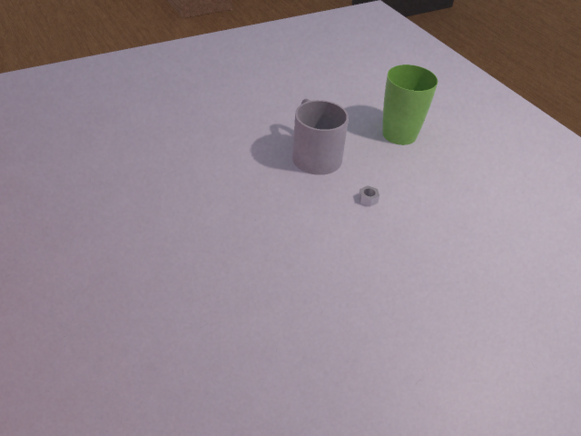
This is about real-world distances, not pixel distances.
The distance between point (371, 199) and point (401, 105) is 6.3 in.
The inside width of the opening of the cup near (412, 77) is 2.9 in.
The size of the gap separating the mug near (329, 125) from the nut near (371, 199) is 2.4 in.
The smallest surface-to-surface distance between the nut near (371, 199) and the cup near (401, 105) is 5.1 in.
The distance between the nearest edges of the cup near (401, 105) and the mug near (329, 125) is 3.1 in.
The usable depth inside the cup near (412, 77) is 3.8 in.
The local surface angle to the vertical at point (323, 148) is 0°.
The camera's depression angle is 44°.
